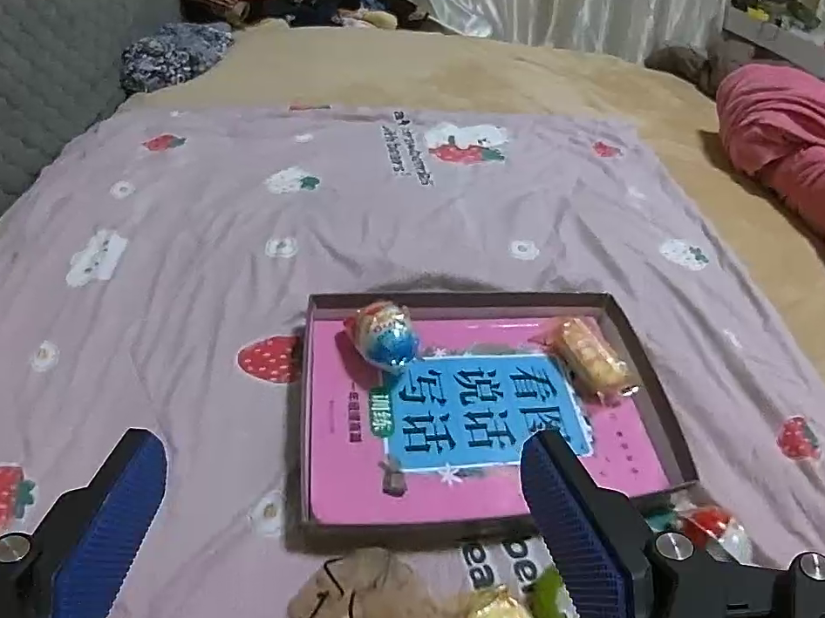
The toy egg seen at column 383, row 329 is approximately 5.1 cm in width.
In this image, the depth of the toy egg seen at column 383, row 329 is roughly 43.8 cm.
